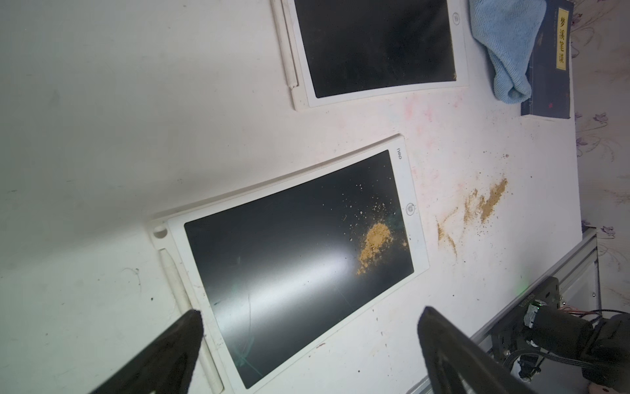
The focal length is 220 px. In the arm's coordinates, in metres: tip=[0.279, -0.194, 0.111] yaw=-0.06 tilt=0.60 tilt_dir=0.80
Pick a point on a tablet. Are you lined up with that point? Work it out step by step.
Tablet: pixel (289, 255)
Going straight down, the gripper lands at: (262, 253)
Gap right in the picture ~ 0.025 m
Gap up in the picture ~ -0.004 m
Picture right, in the arm's axes = (cos(yaw), sin(yaw)) = (cos(-0.06), sin(-0.06)) = (0.998, -0.060)
Picture up, in the arm's axes = (-sin(yaw), cos(yaw)) = (0.060, 0.998)
Move = gap right * picture right + gap up * picture up = 0.025 * (0.998, -0.060) + (-0.004) * (0.060, 0.998) = (0.025, -0.005) m
Target = tip + move = (0.279, -0.194) + (0.025, -0.005) = (0.304, -0.199) m
Distance to move = sqrt(0.025**2 + (-0.005)**2) = 0.025 m
Lined up (within 0.02 m)? 0.025 >= 0.02, so no
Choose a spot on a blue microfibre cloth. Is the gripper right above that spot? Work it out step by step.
Blue microfibre cloth: pixel (506, 22)
Going straight down, the gripper lands at: (262, 253)
Gap right in the picture ~ 0.307 m
Gap up in the picture ~ 0.250 m
Picture right, in the arm's axes = (cos(yaw), sin(yaw)) = (cos(-0.06), sin(-0.06)) = (0.998, -0.060)
Picture up, in the arm's axes = (-sin(yaw), cos(yaw)) = (0.060, 0.998)
Move = gap right * picture right + gap up * picture up = 0.307 * (0.998, -0.060) + 0.250 * (0.060, 0.998) = (0.321, 0.231) m
Target = tip + move = (0.279, -0.194) + (0.321, 0.231) = (0.600, 0.037) m
Distance to move = sqrt(0.321**2 + 0.231**2) = 0.395 m
Lined up (within 0.02 m)? 0.395 >= 0.02, so no
